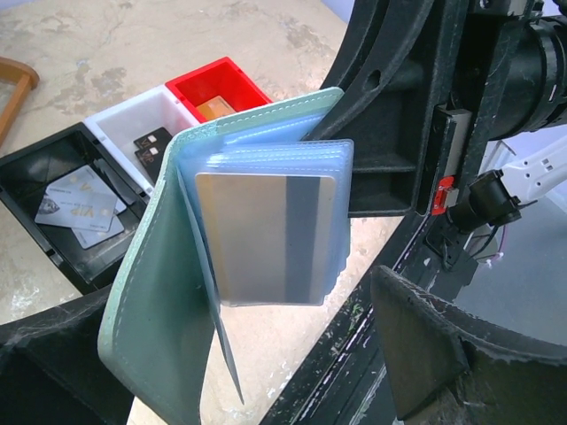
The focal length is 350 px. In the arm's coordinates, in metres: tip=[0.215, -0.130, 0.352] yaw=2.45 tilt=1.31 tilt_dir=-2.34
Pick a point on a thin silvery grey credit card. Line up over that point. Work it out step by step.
Thin silvery grey credit card: pixel (66, 208)
Where the gripper would land: (261, 281)
Error right in the picture ≈ -0.194 m
Error up in the picture ≈ 0.164 m
Picture right, in the arm's axes = (cos(yaw), sin(yaw)) = (cos(2.45), sin(2.45)) = (-0.770, 0.638)
Picture up, in the arm's axes = (-sin(yaw), cos(yaw)) = (-0.638, -0.770)
Move = error right × picture right + error up × picture up = -0.194 × (-0.770, 0.638) + 0.164 × (-0.638, -0.770) = (0.045, -0.250) m
New position = tip + move = (0.215, -0.130) + (0.045, -0.250) = (0.260, -0.380) m
Length of the move = √(0.045² + (-0.250)²) = 0.254 m
Lined up before the move (within 0.02 m)? 0.254 ≥ 0.02, so no
